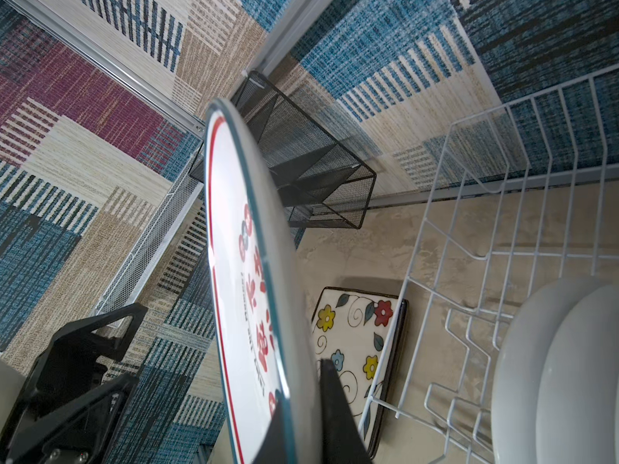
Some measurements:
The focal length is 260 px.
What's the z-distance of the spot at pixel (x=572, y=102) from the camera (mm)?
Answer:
309 mm
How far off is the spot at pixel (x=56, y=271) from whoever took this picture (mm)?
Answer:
602 mm
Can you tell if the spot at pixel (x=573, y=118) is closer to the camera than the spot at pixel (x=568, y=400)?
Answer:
Nope
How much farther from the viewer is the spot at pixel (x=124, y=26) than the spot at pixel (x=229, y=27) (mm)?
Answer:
98 mm
